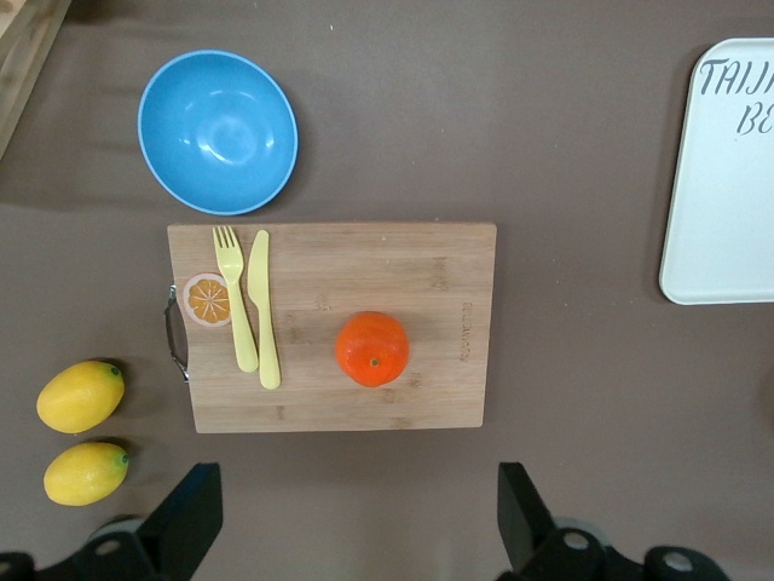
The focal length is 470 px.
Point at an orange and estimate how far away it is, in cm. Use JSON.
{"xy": [371, 344], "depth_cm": 45.1}
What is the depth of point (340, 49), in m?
0.43
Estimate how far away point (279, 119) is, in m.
0.42
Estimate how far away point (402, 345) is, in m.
0.46
